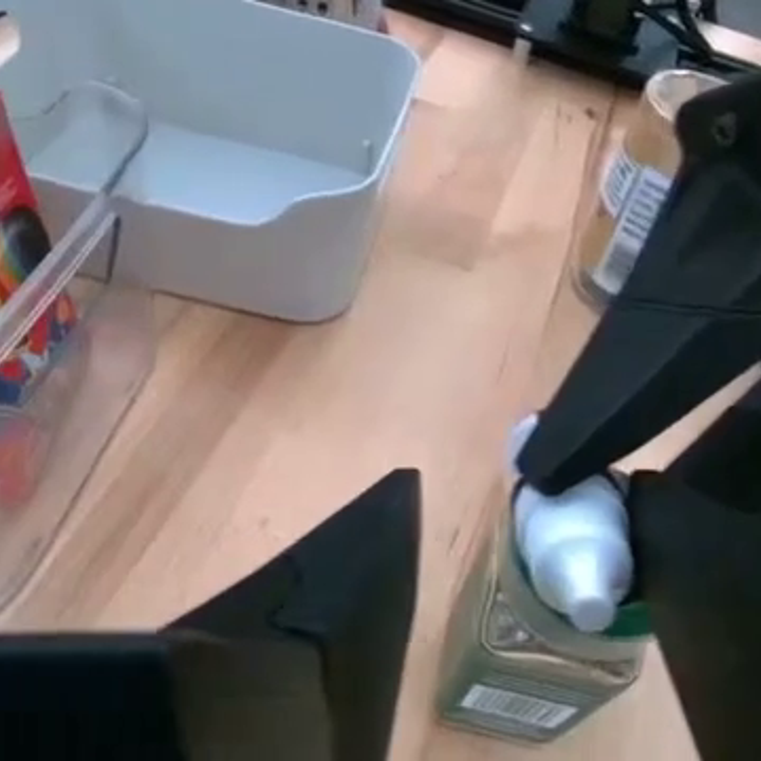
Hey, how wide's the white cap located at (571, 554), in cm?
1.5 centimetres
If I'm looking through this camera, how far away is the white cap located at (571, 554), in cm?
9.7 centimetres
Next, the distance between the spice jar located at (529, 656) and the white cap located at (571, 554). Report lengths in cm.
7.9 centimetres
